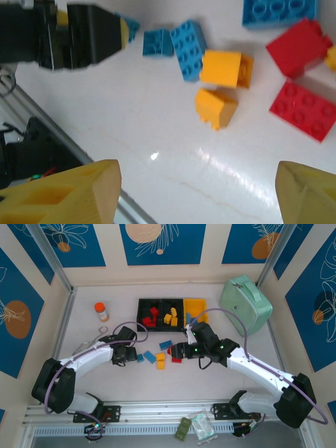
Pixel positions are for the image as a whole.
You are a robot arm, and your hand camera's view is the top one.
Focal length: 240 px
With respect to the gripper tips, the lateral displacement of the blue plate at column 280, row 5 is 0.07 meters right.
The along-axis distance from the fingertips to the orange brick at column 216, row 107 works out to 0.12 meters.
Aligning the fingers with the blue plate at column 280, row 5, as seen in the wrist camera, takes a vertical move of 0.04 meters up.
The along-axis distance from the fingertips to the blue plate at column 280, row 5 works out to 0.15 meters.
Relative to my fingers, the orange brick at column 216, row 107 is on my right.
